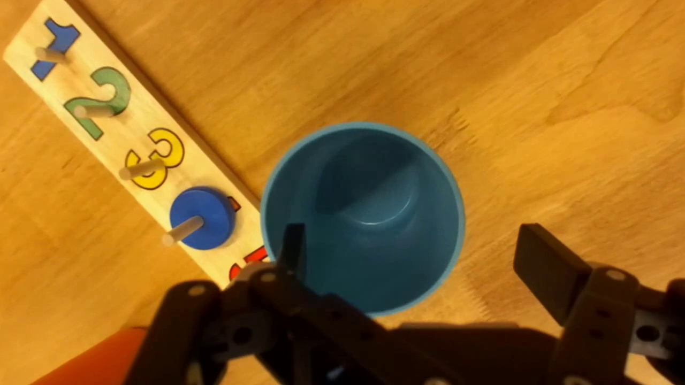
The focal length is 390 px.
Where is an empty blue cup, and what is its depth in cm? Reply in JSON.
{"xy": [369, 214], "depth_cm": 23.4}
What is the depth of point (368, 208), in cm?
23.3
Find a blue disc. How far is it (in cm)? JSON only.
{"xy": [203, 216], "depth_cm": 23.7}
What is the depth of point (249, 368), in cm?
27.3
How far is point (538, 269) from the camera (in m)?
0.145
